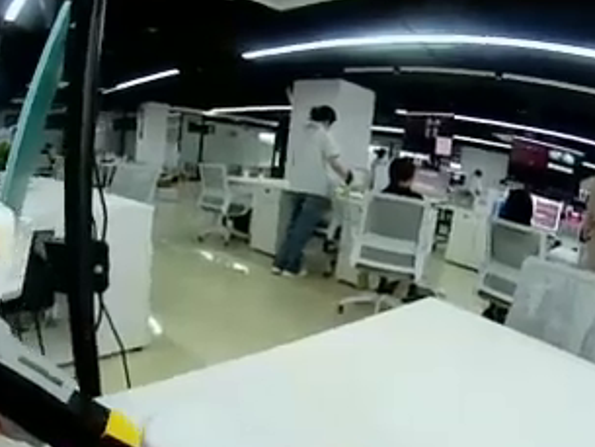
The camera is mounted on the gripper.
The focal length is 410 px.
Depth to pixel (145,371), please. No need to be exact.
Around 70 in.

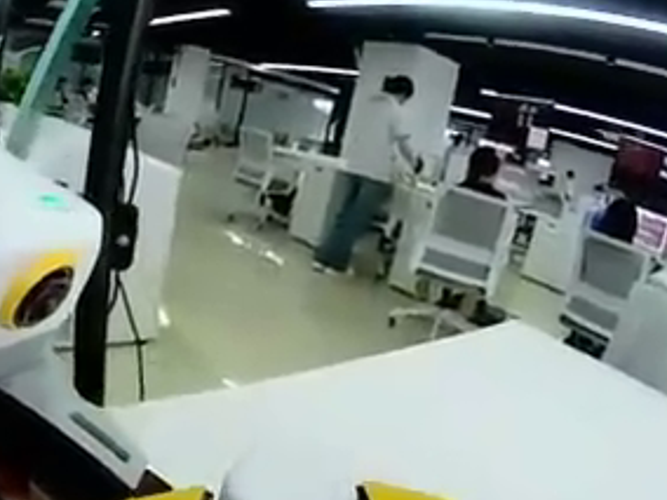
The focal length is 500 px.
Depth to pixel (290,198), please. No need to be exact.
Around 178 in.

